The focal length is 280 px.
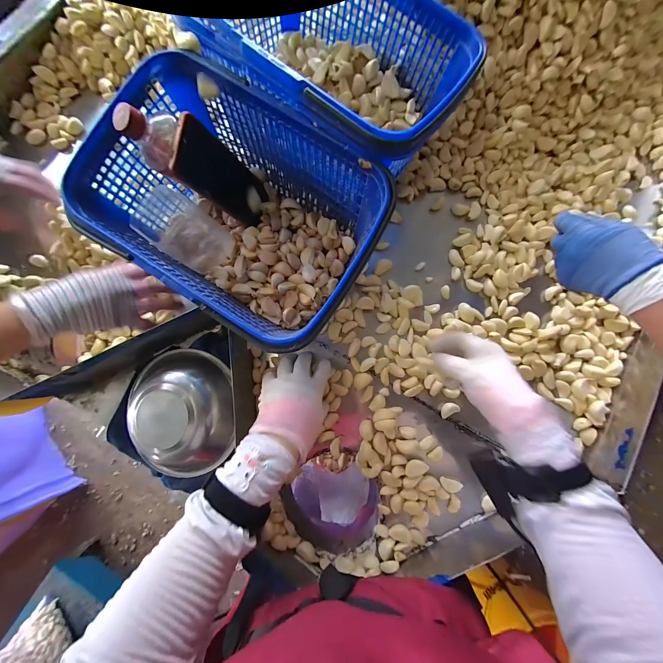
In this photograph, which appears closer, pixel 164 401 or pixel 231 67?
pixel 231 67

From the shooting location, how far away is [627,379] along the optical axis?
426 millimetres

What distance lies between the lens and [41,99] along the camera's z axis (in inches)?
20.28

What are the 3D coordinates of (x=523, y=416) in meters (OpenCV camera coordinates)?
(0.200, 0.088, 0.291)

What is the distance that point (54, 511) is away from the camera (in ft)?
3.634

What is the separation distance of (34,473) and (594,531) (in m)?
1.613

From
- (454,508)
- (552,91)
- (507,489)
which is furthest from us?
(552,91)

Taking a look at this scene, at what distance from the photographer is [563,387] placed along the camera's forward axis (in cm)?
44.0

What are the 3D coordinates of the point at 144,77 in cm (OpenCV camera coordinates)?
(-21.3, -28.9, 31.7)

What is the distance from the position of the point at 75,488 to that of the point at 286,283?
140.6 centimetres

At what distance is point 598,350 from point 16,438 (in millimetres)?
1756

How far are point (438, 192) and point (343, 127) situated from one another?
28.9cm

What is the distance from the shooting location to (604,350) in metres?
0.445

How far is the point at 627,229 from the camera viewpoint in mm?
329

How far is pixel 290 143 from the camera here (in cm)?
34.2

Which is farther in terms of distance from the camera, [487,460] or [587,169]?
[587,169]

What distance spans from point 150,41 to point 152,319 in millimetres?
535

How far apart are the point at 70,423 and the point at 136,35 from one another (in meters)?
1.392

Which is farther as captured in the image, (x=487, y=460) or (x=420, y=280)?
(x=420, y=280)

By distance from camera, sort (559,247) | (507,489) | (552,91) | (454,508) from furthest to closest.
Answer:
(552,91) → (454,508) → (559,247) → (507,489)

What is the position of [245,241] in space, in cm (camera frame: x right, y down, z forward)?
(-12.9, -13.5, 41.8)

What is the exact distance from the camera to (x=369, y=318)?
18.57 inches

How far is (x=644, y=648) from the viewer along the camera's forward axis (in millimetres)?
212
